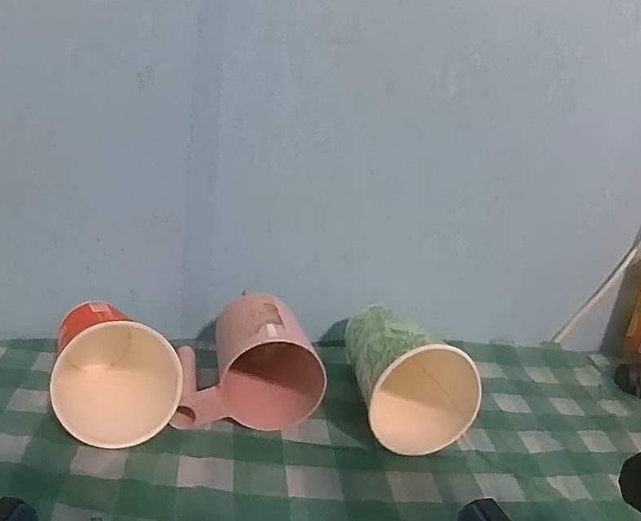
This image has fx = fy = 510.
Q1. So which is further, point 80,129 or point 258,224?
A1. Point 258,224

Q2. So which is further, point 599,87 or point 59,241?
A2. Point 599,87

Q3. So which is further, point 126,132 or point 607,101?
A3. Point 607,101

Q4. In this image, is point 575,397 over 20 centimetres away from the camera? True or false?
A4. True

